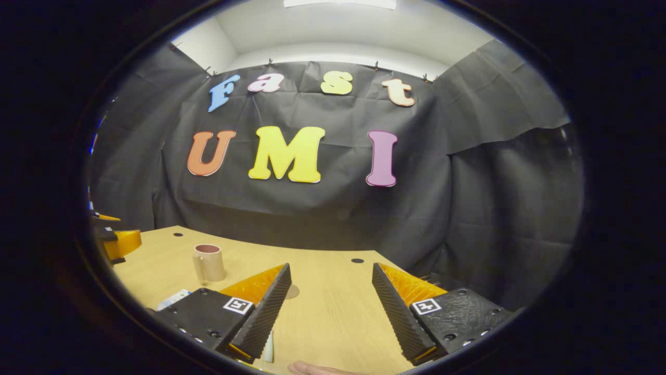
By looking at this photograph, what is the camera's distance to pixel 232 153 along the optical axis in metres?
0.758

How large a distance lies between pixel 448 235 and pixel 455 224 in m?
0.098

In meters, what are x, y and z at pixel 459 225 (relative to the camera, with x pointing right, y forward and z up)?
(0.712, 0.755, -0.216)

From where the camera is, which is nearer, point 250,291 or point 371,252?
point 250,291

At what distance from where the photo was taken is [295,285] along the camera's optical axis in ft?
1.368

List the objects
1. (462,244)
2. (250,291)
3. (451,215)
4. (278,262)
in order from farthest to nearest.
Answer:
(451,215) > (462,244) > (278,262) > (250,291)

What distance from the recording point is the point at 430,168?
0.861 meters

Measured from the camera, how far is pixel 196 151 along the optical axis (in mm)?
721

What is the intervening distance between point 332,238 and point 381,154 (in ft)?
1.783

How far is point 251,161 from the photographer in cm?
76.7

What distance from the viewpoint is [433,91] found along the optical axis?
846mm

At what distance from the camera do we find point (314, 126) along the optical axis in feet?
2.652

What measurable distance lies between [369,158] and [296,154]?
36.4cm

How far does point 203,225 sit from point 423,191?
1.264 m

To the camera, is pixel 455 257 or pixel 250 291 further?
pixel 455 257

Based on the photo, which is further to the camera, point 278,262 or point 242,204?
point 242,204

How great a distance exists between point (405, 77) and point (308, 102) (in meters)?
0.759

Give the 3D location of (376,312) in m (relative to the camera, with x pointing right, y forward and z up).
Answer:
(0.101, 0.298, -0.334)

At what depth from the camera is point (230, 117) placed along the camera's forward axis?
0.776 metres

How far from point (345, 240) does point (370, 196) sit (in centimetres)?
28.2

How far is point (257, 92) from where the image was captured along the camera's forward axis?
2.623 ft

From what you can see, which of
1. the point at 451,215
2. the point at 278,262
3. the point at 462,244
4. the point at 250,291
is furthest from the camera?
the point at 451,215

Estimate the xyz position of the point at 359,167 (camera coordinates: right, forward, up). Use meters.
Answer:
(0.116, 0.805, 0.136)
